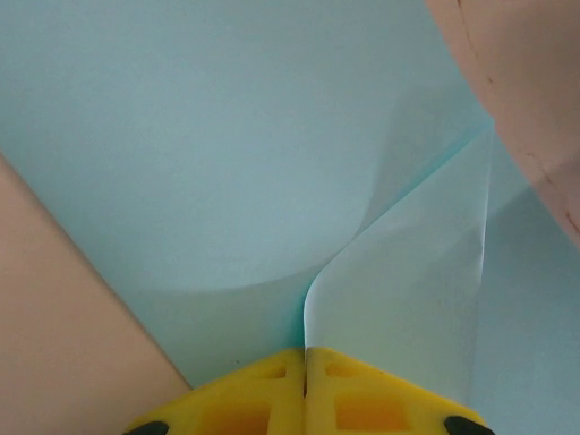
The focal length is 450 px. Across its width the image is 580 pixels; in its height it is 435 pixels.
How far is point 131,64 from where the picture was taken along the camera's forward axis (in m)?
0.084

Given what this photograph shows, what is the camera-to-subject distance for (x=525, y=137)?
0.127 meters

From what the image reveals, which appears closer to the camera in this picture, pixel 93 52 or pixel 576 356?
pixel 93 52

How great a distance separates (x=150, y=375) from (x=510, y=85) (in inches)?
4.69

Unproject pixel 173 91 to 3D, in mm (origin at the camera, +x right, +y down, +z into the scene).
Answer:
(-23, -25, 87)

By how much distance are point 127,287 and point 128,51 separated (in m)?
0.044

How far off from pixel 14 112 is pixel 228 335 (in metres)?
0.056

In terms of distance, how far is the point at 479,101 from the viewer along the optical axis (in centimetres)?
12.0

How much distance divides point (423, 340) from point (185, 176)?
7.0 centimetres

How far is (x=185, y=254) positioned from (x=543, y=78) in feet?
0.382

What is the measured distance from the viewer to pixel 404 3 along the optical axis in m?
0.110

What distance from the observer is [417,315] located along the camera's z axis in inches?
4.34

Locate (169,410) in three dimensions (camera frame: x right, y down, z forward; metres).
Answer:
(-0.019, 0.030, 0.069)

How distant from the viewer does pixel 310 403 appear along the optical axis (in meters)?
0.069

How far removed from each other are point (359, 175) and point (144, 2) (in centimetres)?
5.8

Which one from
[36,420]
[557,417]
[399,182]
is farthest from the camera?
[557,417]

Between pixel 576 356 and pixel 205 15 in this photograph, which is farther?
pixel 576 356

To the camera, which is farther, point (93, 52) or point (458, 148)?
point (458, 148)

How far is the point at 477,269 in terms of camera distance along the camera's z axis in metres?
0.119

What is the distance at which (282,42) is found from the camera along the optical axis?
9.6cm

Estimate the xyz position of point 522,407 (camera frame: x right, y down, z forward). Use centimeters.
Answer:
(6.6, 5.4, 12.5)

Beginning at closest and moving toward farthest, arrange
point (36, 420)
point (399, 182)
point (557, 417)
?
point (36, 420) → point (399, 182) → point (557, 417)

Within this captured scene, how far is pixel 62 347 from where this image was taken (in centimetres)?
7.9
